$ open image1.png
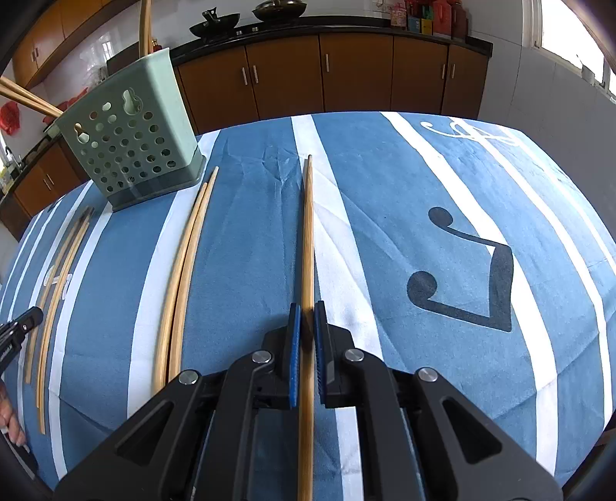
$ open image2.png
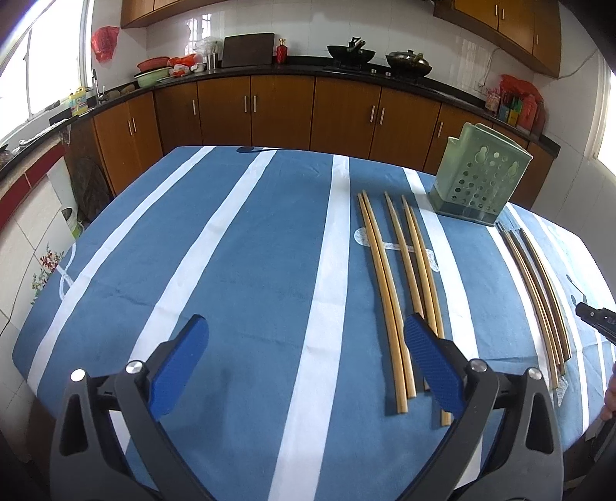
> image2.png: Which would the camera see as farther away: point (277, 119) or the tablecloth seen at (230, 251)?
point (277, 119)
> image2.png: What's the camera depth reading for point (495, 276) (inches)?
9.2
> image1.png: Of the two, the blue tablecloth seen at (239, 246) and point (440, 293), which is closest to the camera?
point (440, 293)
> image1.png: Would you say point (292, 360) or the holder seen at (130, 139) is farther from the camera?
holder seen at (130, 139)
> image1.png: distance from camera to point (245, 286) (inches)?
5.8
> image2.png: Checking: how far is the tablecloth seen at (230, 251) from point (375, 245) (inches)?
6.0
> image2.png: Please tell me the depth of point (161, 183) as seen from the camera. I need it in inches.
12.7
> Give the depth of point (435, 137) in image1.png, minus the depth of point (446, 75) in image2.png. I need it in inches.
-40.0
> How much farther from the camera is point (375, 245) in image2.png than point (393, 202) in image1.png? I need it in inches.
2.5
